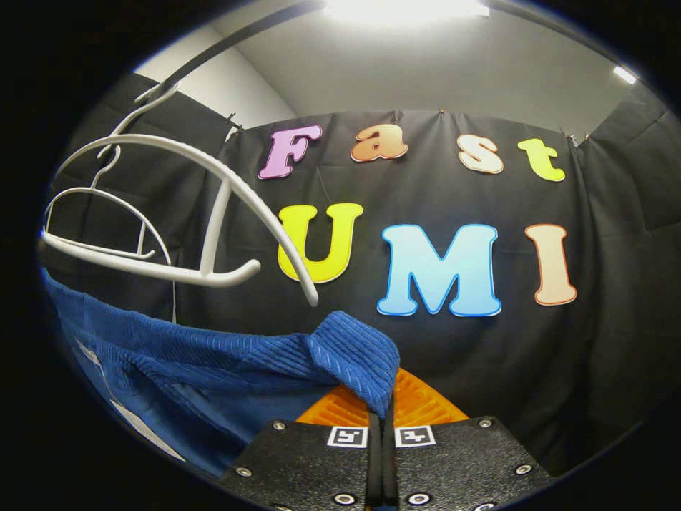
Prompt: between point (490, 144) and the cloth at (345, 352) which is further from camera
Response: point (490, 144)

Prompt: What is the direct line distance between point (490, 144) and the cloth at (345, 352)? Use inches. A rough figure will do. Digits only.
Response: 37

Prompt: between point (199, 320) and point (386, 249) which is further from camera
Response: point (199, 320)

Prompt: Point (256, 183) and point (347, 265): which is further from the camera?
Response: point (256, 183)

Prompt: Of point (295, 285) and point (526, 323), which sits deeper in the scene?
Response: point (295, 285)

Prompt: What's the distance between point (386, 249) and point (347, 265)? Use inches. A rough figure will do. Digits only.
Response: 5

